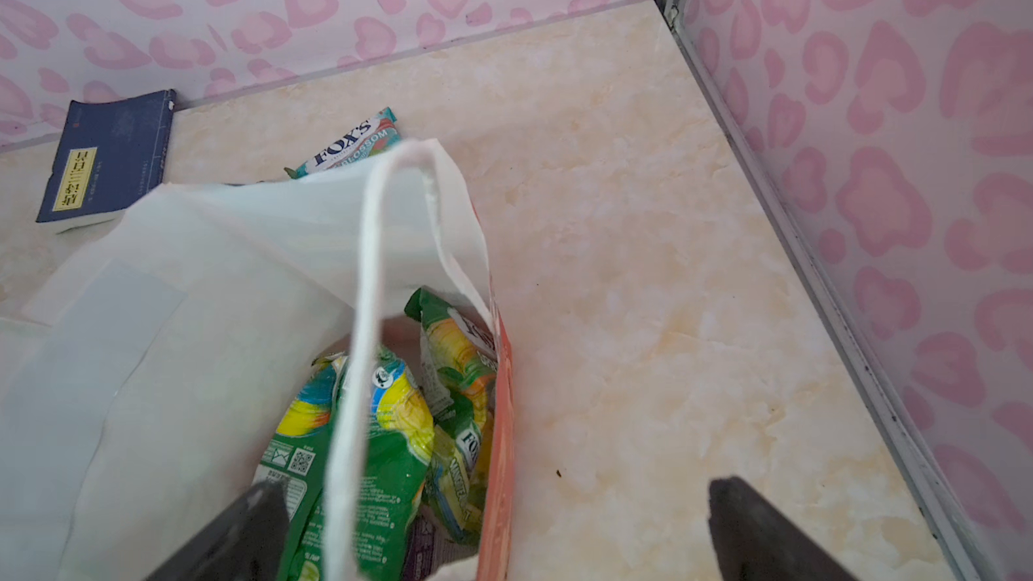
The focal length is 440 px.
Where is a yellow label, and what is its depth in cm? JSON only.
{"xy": [80, 163], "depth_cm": 55.1}
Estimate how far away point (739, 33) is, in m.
0.512
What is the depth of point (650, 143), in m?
0.485
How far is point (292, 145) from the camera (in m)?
0.546
